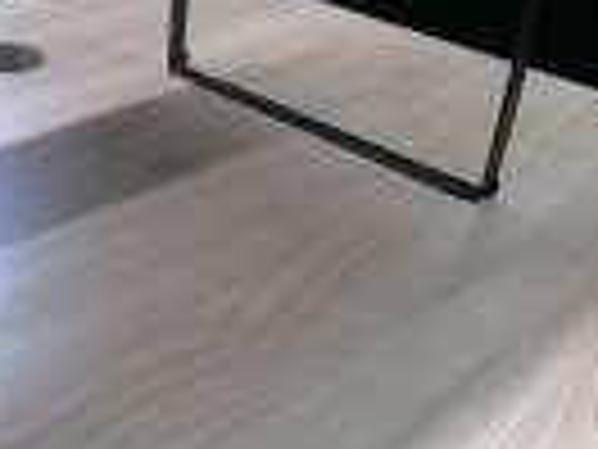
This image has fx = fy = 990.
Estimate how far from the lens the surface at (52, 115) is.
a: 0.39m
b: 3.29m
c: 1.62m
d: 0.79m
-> a
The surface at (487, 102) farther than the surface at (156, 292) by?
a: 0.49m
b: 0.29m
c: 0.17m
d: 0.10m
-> c
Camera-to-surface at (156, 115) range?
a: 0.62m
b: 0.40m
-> b
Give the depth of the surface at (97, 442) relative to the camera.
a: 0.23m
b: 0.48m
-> a
